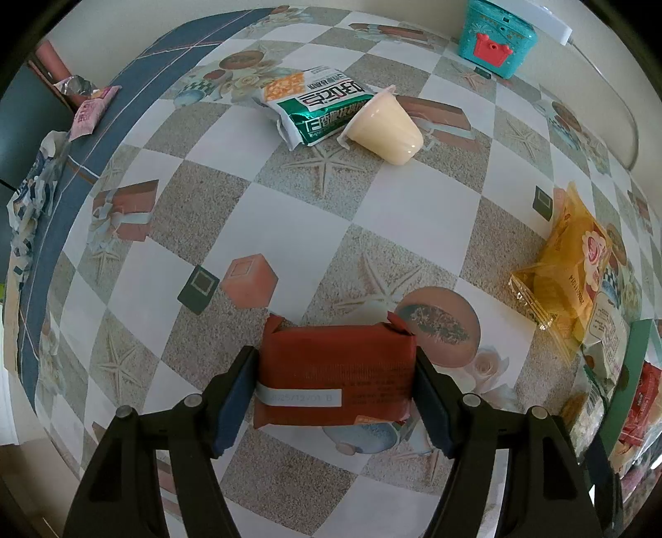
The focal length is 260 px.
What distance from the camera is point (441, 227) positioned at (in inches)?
5.18

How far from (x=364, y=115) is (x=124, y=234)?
178 mm

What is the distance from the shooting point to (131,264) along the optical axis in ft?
0.441

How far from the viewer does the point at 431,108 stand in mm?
149

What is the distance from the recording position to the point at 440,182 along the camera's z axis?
0.137 metres

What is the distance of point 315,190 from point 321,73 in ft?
0.295

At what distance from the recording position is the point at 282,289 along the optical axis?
128mm

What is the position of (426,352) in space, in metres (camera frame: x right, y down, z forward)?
(0.049, 0.035, 0.120)

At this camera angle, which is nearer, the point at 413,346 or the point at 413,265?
the point at 413,346

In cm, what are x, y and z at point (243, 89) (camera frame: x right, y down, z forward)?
(-7.4, -16.6, 16.0)

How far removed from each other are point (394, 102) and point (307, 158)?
6.3 cm

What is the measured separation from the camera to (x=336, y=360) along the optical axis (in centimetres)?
9.7

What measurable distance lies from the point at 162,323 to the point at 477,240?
0.631 feet

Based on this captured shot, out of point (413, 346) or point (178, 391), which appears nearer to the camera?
point (413, 346)

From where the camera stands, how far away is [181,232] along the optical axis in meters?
0.137

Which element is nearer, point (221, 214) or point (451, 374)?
point (451, 374)

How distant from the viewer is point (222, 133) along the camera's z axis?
5.91 inches

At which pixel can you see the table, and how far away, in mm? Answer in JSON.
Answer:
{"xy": [414, 215], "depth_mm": 133}
